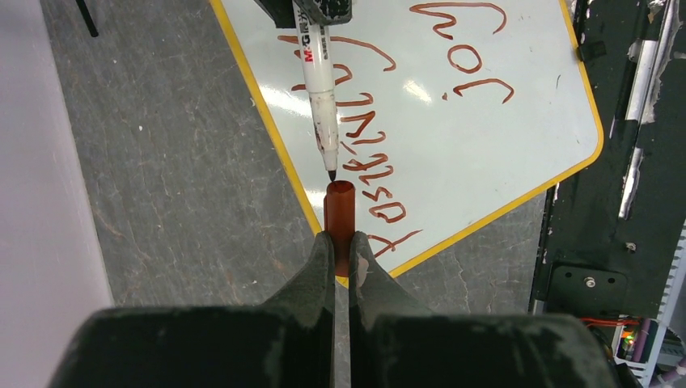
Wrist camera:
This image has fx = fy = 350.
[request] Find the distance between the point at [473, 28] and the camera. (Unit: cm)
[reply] about 27.1cm
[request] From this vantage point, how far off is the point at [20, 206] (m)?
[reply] about 0.535m
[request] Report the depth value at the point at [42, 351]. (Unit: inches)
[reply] about 23.0in
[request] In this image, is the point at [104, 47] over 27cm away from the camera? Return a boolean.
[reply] true
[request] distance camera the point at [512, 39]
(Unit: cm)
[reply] about 28.3cm
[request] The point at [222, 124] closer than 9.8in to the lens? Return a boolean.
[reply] false
